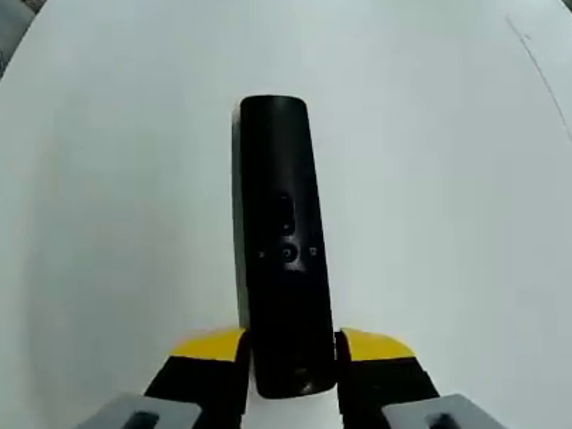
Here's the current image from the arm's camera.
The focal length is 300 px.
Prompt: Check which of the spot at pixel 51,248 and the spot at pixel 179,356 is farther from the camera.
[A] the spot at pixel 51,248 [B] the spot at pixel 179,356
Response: A

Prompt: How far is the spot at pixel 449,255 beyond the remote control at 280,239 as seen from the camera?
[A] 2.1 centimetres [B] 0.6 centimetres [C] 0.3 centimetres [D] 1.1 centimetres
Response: A

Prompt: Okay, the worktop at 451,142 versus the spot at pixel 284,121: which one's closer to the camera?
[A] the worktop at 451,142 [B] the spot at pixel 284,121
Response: B

